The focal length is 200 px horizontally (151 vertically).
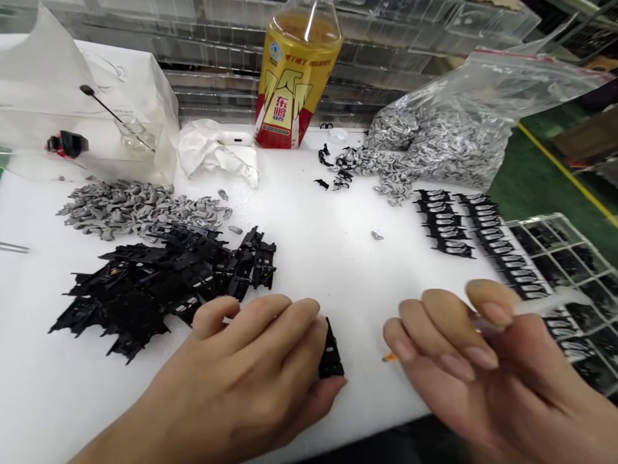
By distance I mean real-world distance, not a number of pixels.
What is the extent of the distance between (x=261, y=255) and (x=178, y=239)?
0.245 ft

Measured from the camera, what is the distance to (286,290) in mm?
200

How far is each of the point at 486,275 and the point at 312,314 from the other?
25.2 cm

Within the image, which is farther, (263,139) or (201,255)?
(263,139)

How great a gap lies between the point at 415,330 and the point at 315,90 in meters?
0.282

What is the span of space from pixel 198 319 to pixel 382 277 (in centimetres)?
18.7

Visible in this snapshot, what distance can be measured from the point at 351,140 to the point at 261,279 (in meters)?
0.318

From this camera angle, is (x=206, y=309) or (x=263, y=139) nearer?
(x=206, y=309)

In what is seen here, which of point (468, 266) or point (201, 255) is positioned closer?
point (201, 255)

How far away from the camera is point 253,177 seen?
229 millimetres

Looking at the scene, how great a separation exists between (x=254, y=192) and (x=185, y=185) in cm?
7.6

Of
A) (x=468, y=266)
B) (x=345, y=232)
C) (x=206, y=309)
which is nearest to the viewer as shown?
(x=206, y=309)

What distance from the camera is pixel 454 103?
281 millimetres

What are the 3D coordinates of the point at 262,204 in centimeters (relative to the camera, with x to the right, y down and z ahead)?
(-5.4, -4.2, 23.0)

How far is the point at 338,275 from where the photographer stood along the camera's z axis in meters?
0.221

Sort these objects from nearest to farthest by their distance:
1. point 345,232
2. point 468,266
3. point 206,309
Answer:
point 206,309 → point 345,232 → point 468,266

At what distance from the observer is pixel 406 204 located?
0.291 m

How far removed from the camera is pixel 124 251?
0.150 m

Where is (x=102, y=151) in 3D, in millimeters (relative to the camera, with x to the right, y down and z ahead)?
(-167, -87, 145)

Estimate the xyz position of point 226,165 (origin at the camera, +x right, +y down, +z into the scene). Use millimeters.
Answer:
(-90, -96, 211)

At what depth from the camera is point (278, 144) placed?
0.886 ft

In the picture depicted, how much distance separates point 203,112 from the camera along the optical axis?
0.280 metres

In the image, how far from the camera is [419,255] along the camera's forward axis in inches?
10.23
